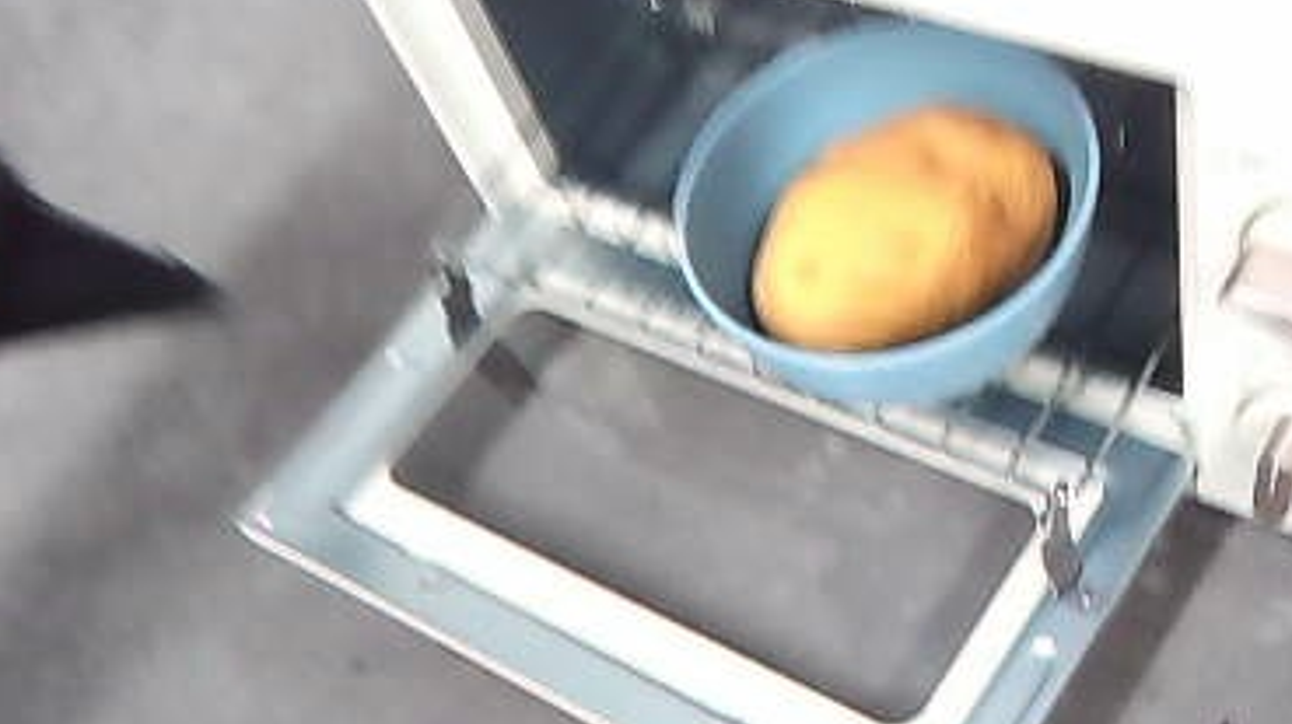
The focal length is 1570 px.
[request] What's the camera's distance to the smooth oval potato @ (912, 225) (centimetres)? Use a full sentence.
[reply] Judging by eye, the smooth oval potato @ (912, 225) is 43.5 centimeters from the camera.
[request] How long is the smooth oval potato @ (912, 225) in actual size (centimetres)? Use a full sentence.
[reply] The actual length of the smooth oval potato @ (912, 225) is close to 9.3 centimeters.
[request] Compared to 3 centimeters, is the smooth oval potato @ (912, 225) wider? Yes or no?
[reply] Yes
